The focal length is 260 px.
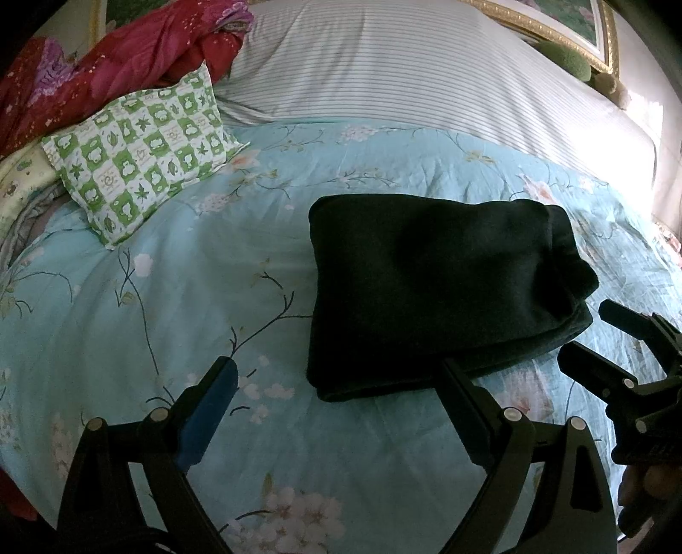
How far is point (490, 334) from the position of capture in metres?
0.130

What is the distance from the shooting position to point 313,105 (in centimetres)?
47.3

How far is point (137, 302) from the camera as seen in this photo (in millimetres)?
199

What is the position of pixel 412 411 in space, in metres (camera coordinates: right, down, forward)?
(0.048, 0.078, 0.147)

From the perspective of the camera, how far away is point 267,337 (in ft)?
0.621

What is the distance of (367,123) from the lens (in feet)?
1.525

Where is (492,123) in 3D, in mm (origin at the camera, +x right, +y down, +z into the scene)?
(349, -362, 422)

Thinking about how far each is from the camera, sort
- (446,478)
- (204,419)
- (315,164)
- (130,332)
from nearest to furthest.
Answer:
(204,419), (446,478), (130,332), (315,164)

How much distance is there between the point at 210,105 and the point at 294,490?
589 mm

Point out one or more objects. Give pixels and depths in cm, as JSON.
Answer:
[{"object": "dark pants", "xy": [434, 290], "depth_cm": 14.6}, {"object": "light blue floral bedspread", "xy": [170, 307], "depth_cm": 20.2}, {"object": "striped white cover", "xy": [426, 72], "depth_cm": 37.9}]

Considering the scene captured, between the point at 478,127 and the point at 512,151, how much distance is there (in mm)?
94

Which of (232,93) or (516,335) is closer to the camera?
(516,335)

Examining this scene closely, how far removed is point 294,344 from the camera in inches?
7.27

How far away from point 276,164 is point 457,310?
38.5 cm

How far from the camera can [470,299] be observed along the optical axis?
0.465 feet

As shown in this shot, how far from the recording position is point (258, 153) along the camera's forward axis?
43.6cm

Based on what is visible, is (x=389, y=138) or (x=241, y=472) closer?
(x=241, y=472)

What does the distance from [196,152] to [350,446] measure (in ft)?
1.542
